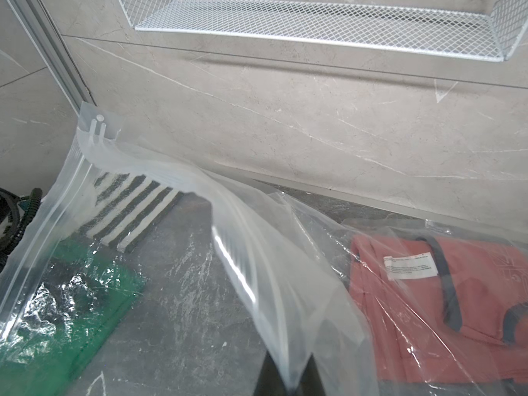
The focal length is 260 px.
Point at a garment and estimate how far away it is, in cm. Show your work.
Position in the image: (421, 351)
Opposite edges: (472, 381), (477, 242)
Span in the image = √((477 - 472)² + (381 - 242)²) = 139 px
True span ≈ 19.3 cm
Distance from the camera = focal length × true span / span in the image = 260 × 19.3 / 139 = 36.1 cm
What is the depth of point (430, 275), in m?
0.40
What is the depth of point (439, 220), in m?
0.49
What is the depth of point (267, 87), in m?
0.45
